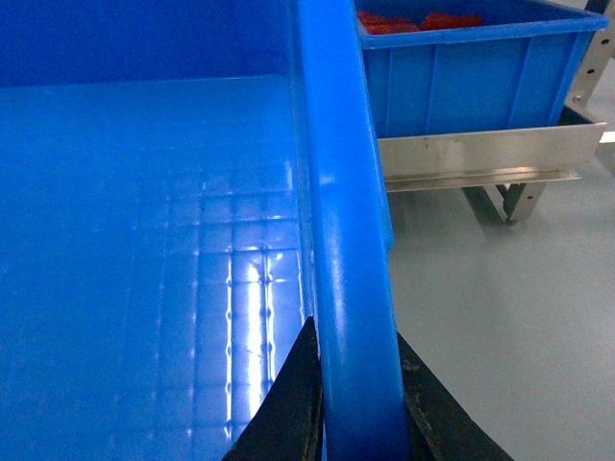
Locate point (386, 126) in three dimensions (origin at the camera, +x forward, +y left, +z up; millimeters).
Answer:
(649, -122, 189)

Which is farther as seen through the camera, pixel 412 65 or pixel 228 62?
pixel 412 65

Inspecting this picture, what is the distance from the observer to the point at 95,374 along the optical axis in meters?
0.215

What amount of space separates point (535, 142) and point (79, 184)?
0.683 m

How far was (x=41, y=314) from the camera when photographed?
0.235 metres

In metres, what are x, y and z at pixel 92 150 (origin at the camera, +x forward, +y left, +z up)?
(0.281, 0.162, 0.065)

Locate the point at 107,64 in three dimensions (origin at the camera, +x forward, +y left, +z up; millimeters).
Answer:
(286, 154, 130)

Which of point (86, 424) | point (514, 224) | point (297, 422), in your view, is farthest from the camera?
point (514, 224)

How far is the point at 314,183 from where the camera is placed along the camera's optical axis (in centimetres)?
9.0

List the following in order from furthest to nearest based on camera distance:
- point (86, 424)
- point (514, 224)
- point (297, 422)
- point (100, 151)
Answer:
point (514, 224)
point (100, 151)
point (86, 424)
point (297, 422)

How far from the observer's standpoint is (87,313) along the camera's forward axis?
230 mm

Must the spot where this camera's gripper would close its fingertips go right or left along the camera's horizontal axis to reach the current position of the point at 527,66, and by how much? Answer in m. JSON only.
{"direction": "right", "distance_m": 0.320}

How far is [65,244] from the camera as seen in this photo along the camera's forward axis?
248 millimetres

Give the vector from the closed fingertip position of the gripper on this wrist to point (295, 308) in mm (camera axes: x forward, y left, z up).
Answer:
(137, 20, -21)

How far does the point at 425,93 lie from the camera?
0.611 m

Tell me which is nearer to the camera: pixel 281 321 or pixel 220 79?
pixel 281 321

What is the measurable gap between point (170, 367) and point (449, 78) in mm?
571

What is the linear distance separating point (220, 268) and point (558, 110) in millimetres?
671

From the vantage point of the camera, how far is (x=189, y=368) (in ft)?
0.710

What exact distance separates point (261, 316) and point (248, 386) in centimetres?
4.0

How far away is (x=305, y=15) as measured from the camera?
10.2 centimetres

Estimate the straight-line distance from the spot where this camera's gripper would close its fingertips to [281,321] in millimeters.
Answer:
136

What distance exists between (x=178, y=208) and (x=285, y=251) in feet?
0.260

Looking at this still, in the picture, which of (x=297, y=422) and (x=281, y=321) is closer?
(x=297, y=422)

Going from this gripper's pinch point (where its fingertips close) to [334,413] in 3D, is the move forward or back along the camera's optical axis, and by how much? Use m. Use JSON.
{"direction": "back", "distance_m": 0.030}

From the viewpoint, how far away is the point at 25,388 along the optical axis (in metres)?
0.219

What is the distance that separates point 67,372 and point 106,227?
0.299 feet
